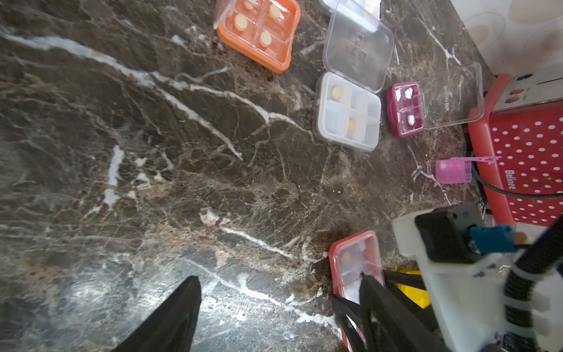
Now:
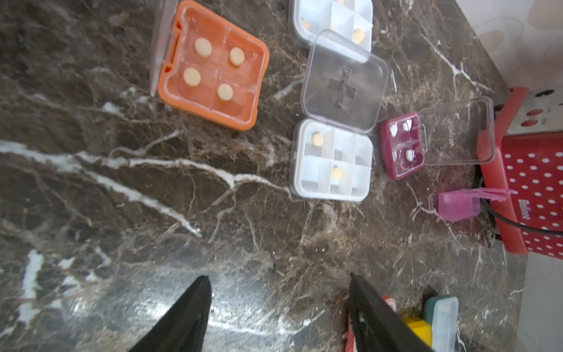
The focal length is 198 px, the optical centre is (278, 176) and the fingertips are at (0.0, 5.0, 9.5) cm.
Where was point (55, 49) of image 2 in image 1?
out of view
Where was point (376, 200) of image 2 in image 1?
[383, 156]
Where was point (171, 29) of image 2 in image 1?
out of view
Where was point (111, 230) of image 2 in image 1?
[175, 140]
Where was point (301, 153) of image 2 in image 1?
[323, 100]
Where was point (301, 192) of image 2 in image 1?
[324, 133]
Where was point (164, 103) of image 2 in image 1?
[217, 42]
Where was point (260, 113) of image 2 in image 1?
[290, 64]
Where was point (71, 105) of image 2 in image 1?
[149, 32]
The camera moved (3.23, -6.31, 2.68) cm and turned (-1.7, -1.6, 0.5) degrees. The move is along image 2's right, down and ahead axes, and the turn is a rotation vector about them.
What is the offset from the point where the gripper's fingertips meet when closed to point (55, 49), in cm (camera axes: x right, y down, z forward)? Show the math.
In image 1: out of view, so can't triangulate
Depth ≈ 11.5 cm
Right of the camera ≈ -13.0 cm
Down from the camera ≈ -7.0 cm
From the fingertips = (right, down, depth) - fingertips = (-13.0, -7.0, 11.5) - (0.0, 5.0, 9.5) = (-13.0, -12.0, 2.0) cm
Would closing now pinch that exact spot? no
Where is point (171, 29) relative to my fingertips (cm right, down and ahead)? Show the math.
In image 1: out of view, so can't triangulate
Depth ≈ 12.9 cm
Right of the camera ≈ -7.0 cm
Down from the camera ≈ -9.0 cm
From the fingertips = (right, down, depth) - fingertips = (-7.0, -9.0, 12.9) - (0.0, 5.0, 9.5) = (-7.0, -14.0, 3.4) cm
Would closing now pinch that exact spot? no
